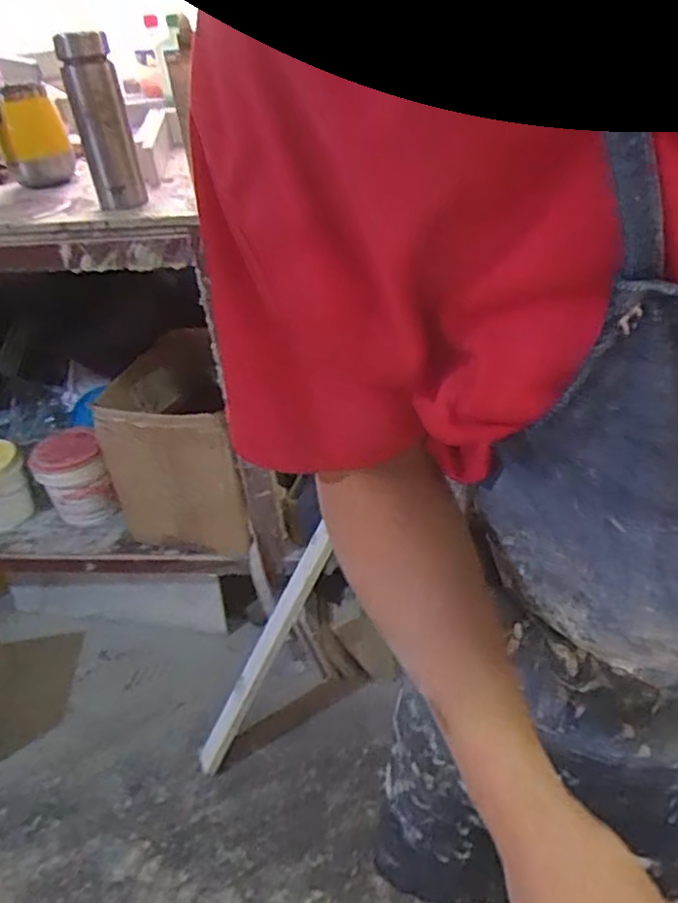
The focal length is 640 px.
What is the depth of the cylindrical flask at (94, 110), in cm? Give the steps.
Endpoints: (76, 32), (128, 210)
Real size ≈ 24.3 cm
Size in the image = sqrt((128 - 76)^2 + (210 - 32)^2) = 185 px
Distance from the camera = focal length * real size / size in the image = 640 * 24.3 / 185 = 84.1 cm
